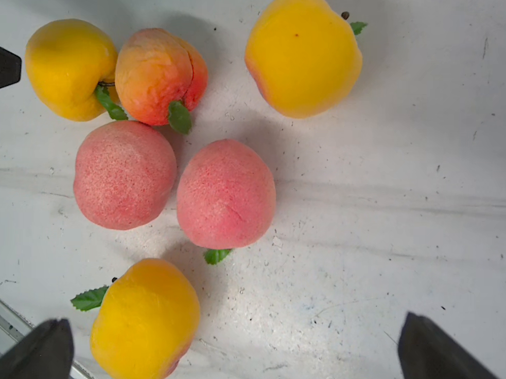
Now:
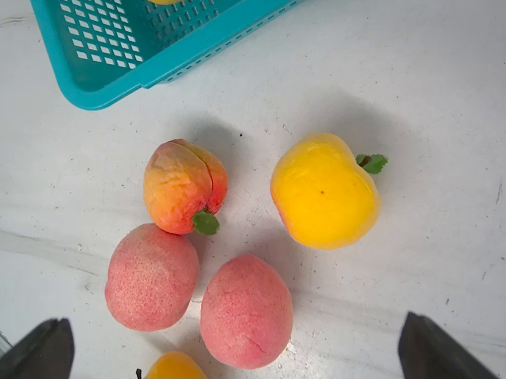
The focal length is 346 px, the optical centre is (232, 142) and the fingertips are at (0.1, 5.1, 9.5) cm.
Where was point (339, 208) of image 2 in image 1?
[316, 50]
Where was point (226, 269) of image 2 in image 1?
[202, 150]
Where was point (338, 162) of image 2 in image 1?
[313, 6]
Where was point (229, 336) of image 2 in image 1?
[205, 206]
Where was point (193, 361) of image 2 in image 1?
[174, 267]
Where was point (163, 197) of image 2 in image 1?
[140, 75]
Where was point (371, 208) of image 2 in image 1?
[351, 57]
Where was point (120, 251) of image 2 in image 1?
[87, 139]
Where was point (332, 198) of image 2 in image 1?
[308, 40]
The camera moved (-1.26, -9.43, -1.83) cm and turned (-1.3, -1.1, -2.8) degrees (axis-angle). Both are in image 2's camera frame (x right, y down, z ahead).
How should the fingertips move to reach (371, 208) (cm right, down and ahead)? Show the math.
Match in image 1: (351, 57)
Lens distortion: small
Corrected for the turn = (351, 57) rotated by (1.3, 1.1, 2.8) degrees = (363, 54)
Shift in y = 54 - 208 = -154 px
Pixels from centre = 54 - 142 = -88 px
Depth = (focal length * move down - pixels from centre * move ahead) / shift = (346 * (-9.43) - (-88) * (-1.83)) / (-154) = (-3262.78 - 161.04) / (-154) = -3423.82 / (-154) = 22.2 cm
Right of the camera ≈ 8.9 cm
Down from the camera ≈ 4.0 cm
From the fingertips = (right, down, depth) - fingertips = (8.9, 4.0, 22.2) - (0.1, 5.1, 9.5) = (8.8, -1.1, 12.7) cm
Is that point where the fingertips would close? no
